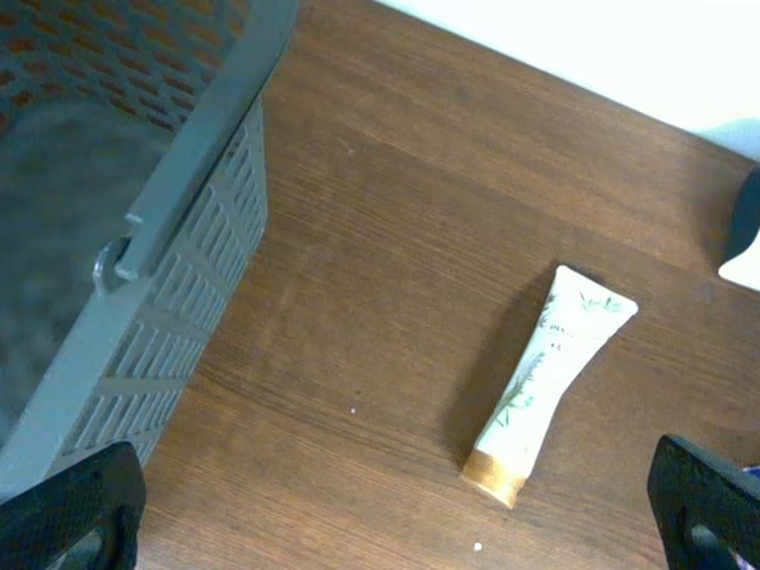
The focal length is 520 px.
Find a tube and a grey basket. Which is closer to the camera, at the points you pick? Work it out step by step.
Tube: at (586, 311), depth ≈ 45.5 cm
Grey basket: at (165, 60), depth ≈ 37.2 cm
Compare the depths: 37.2 < 45.5
Answer: grey basket
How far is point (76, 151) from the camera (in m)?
0.463
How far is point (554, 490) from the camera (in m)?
0.446
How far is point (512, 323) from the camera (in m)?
0.476
